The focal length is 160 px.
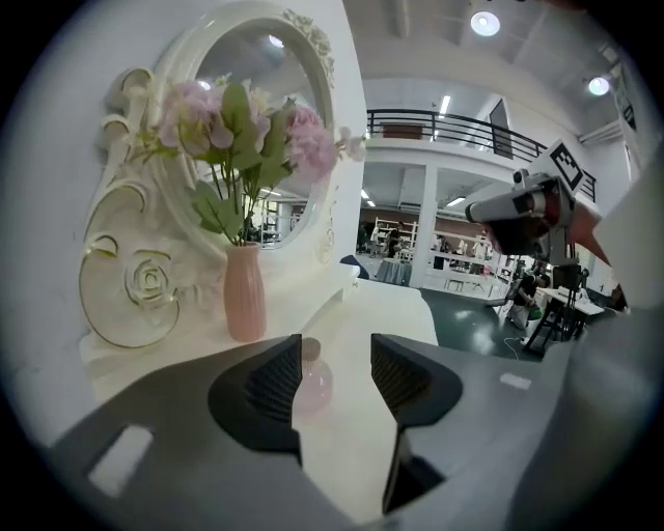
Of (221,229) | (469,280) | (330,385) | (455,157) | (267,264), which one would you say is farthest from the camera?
(469,280)

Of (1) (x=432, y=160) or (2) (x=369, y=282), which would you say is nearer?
(2) (x=369, y=282)

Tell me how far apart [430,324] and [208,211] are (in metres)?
0.57

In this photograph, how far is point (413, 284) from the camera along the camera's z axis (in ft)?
9.18

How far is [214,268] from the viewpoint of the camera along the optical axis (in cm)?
17.3

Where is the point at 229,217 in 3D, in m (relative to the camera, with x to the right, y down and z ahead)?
(-0.103, -0.046, 0.136)

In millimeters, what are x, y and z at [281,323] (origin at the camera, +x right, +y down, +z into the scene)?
(-86, 98, 241)

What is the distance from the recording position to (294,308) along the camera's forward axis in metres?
0.29

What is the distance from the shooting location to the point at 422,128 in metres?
2.30

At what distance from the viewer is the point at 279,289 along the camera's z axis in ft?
1.16

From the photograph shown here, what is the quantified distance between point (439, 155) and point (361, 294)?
3.21 m

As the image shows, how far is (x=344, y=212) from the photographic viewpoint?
2.583 feet

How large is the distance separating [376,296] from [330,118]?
0.67m

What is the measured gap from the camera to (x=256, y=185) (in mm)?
115

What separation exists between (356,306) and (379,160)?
10.274ft

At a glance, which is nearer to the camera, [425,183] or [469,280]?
[425,183]

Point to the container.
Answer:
(314, 382)

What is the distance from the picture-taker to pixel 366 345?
0.33 metres
